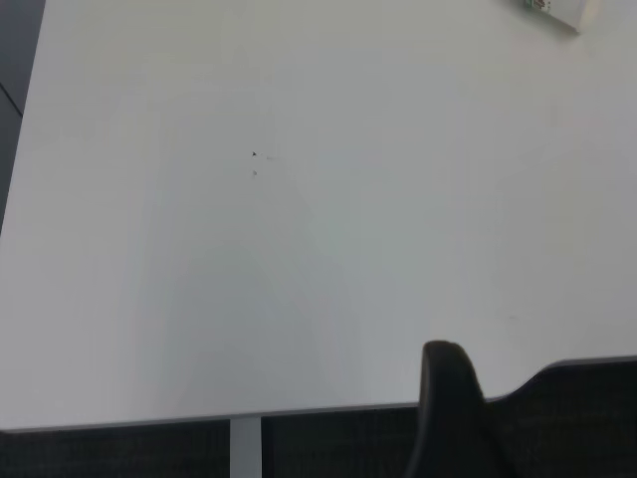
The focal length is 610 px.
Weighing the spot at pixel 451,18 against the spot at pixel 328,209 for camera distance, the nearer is the spot at pixel 328,209.
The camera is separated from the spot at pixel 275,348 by 19 in.
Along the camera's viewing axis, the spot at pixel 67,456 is 51 in out.
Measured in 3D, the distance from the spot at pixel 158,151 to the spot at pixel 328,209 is 7 in.
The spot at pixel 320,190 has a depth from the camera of 22 in.
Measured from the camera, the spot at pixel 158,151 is 23 in away.
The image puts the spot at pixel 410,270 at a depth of 20 in.
